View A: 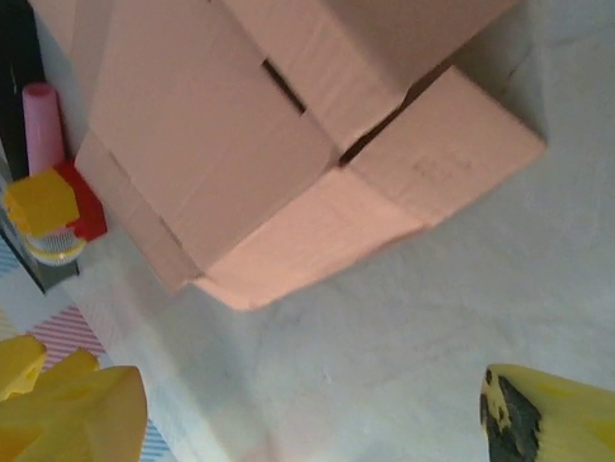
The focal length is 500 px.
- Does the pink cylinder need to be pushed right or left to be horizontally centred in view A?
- Right.
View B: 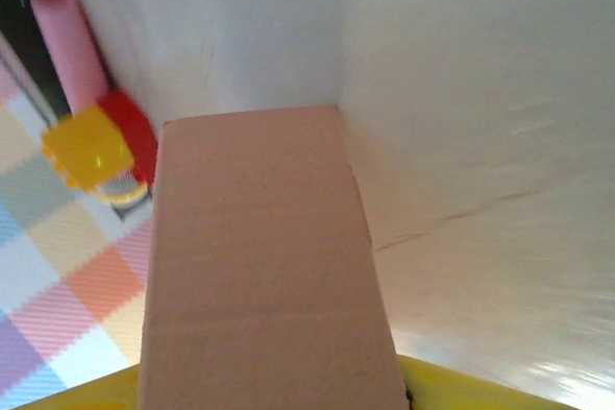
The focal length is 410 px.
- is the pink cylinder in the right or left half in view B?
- Left.
